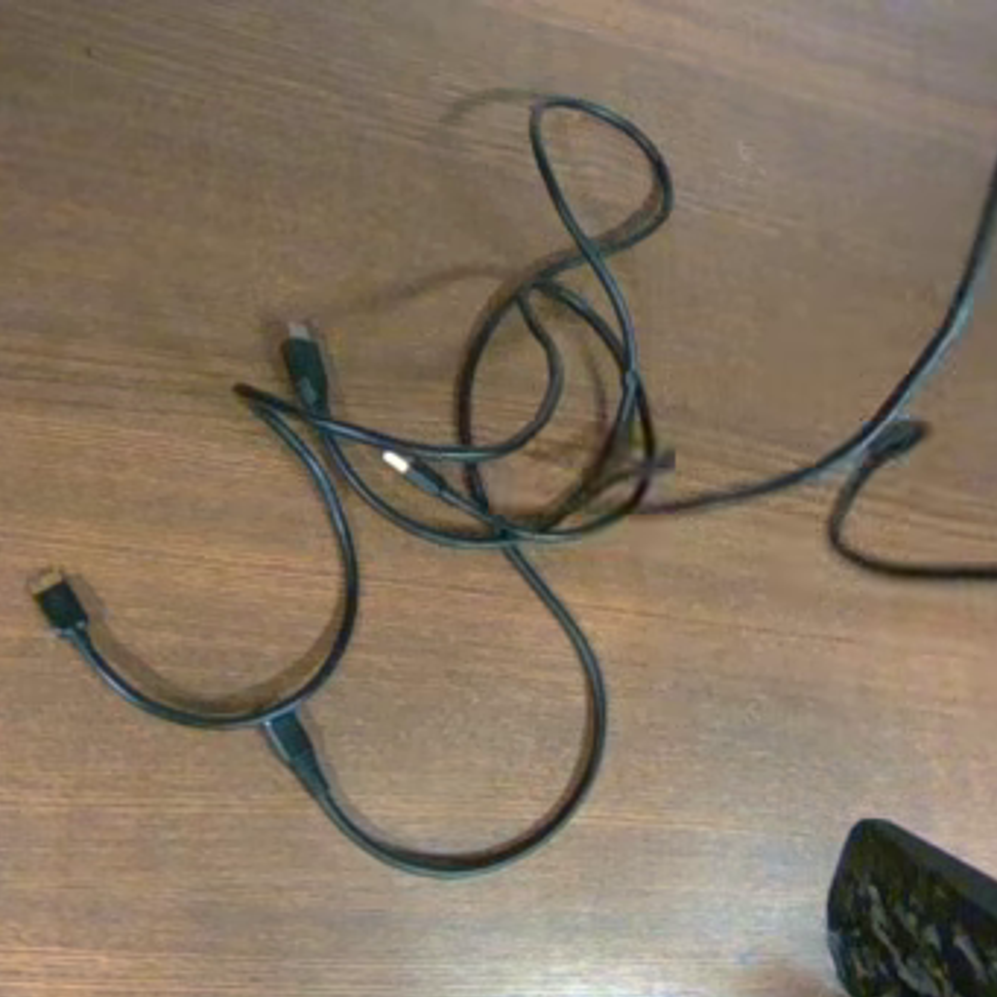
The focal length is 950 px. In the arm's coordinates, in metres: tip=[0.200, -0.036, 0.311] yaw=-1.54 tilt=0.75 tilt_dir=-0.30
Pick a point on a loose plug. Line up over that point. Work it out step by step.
Loose plug: at (65, 603)
Where the gripper would land: (163, 784)
Gap right in the image ≈ -0.045 m
Gap up in the image ≈ 0.072 m
Image right, in the arm's axes = (cos(yaw), sin(yaw)) = (cos(-1.54), sin(-1.54)) = (0.031, -1.000)
Image up, in the arm's axes = (-sin(yaw), cos(yaw)) = (1.000, 0.031)
Move = gap right × image right + gap up × image up = -0.045 × (0.031, -1.000) + 0.072 × (1.000, 0.031) = (0.071, 0.047) m
Target = tip + move = (0.200, -0.036) + (0.071, 0.047) = (0.271, 0.011) m
Length of the move = √(0.071² + 0.047²) = 0.085 m
Lined up before moving (within 0.02 m)? 0.085 ≥ 0.02, so no
